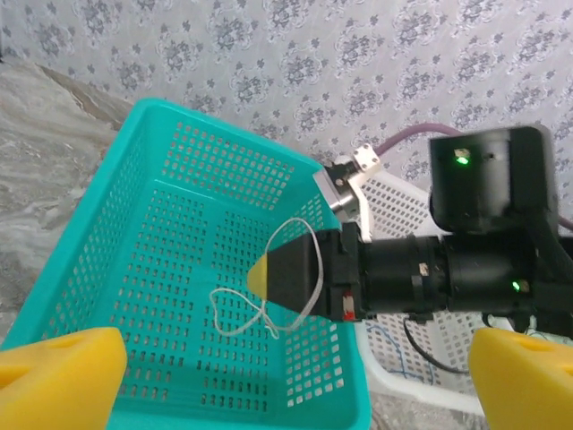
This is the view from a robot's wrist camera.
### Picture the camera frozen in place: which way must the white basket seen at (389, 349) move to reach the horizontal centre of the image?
left

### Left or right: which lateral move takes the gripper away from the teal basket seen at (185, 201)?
right

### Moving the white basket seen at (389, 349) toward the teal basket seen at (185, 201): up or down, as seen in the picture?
up

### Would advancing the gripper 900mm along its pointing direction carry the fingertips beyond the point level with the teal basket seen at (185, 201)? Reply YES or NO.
YES

